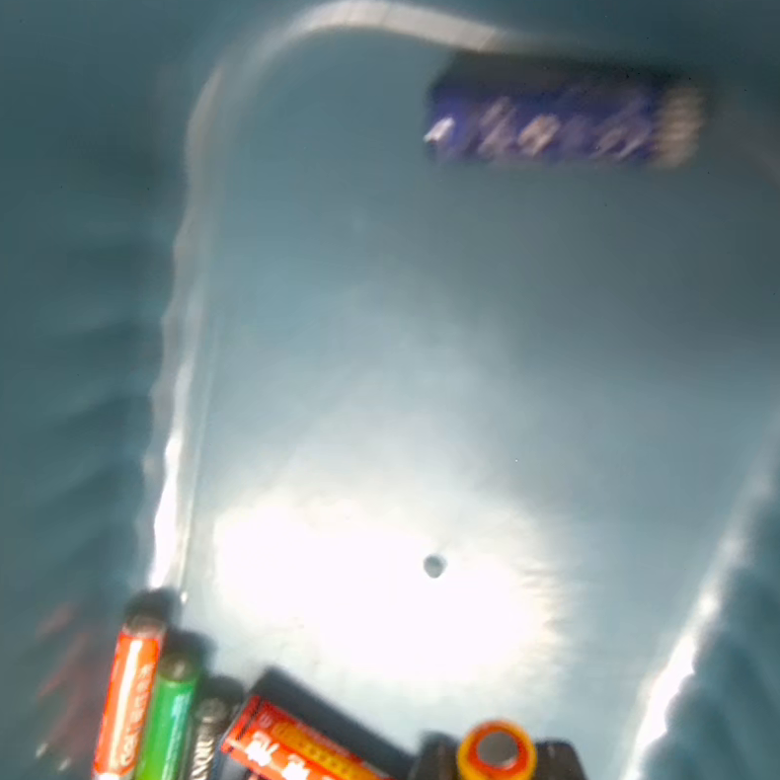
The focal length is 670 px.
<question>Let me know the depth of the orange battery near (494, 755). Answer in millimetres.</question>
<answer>85 millimetres, roughly.</answer>
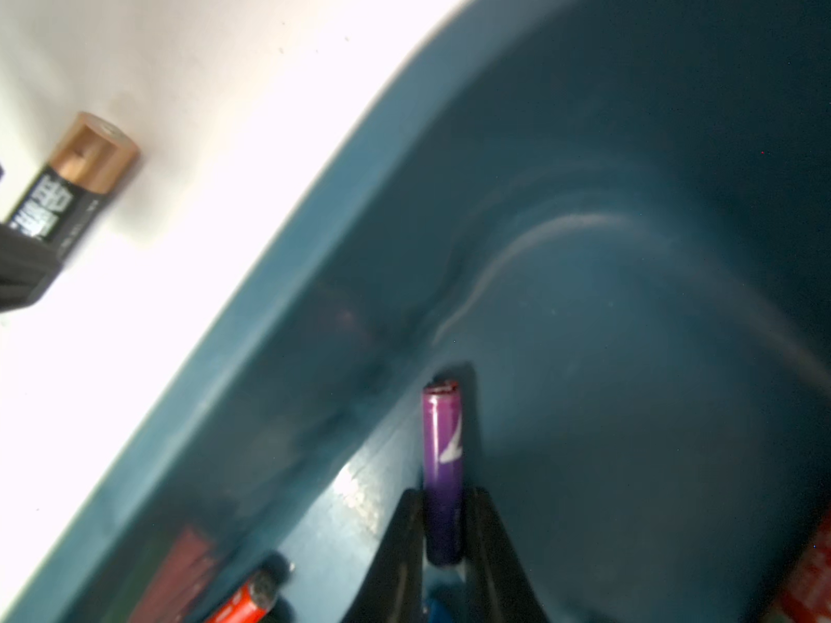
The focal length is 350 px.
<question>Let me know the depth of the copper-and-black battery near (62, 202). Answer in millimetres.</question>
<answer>98 millimetres, roughly.</answer>
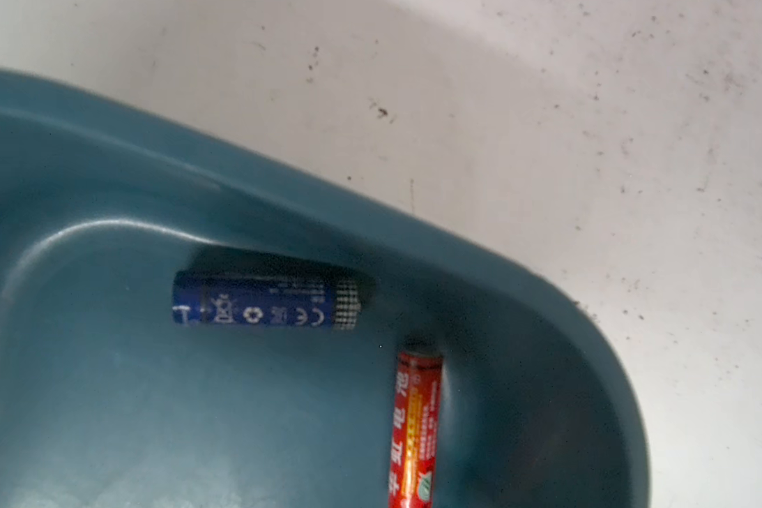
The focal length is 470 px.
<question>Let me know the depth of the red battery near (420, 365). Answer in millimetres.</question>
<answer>137 millimetres, roughly.</answer>
